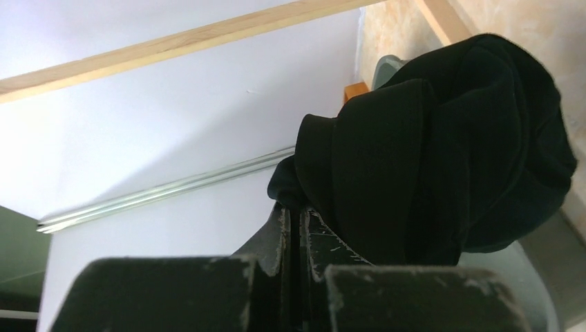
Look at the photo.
Find the distance between point (261, 20) and the camera.
1: 33.5 cm 2: 70.9 cm 3: 318.1 cm 4: 150.2 cm
Answer: 1
Of the two, point (16, 137) and point (96, 173), which is closest to the camera?
1: point (96, 173) 2: point (16, 137)
Answer: 2
Give the depth of point (199, 251) relative to the camera.
1: 53.2 cm 2: 23.7 cm 3: 35.5 cm 4: 79.7 cm
Answer: 4
distance camera point (248, 147)
1: 83.0 cm 2: 43.2 cm
Answer: 1
